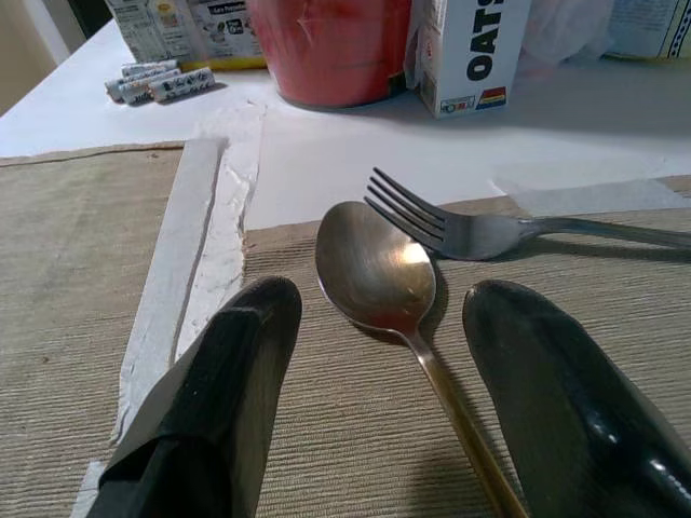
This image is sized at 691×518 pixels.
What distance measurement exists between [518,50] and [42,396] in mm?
264

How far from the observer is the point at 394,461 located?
11.6cm

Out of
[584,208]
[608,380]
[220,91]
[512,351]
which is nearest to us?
[608,380]

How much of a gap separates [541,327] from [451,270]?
0.296ft

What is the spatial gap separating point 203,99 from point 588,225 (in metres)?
0.262

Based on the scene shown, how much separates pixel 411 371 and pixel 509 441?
4.9cm

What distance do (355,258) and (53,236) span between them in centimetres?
15.0

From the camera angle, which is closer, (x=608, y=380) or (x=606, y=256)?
(x=608, y=380)

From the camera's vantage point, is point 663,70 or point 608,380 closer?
point 608,380

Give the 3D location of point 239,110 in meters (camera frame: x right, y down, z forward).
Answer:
(-0.075, -0.099, 0.288)

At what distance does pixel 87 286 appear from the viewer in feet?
0.582

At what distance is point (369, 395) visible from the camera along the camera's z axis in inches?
5.15

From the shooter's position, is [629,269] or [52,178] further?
[52,178]

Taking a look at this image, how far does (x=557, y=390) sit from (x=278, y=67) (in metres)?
0.260

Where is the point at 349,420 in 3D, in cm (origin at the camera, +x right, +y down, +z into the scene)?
(-0.1, 4.7, 12.5)

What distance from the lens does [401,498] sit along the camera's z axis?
0.110 m

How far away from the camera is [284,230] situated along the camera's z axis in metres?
0.190

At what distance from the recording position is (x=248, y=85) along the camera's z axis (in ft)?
1.037

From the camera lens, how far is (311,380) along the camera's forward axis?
0.136 metres

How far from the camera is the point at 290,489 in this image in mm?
114

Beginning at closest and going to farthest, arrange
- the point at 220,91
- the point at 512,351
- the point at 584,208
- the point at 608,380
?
the point at 608,380 → the point at 512,351 → the point at 584,208 → the point at 220,91

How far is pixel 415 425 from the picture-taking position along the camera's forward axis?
123 millimetres

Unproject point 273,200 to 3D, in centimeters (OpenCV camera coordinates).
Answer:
(-3.8, -2.8, 21.0)
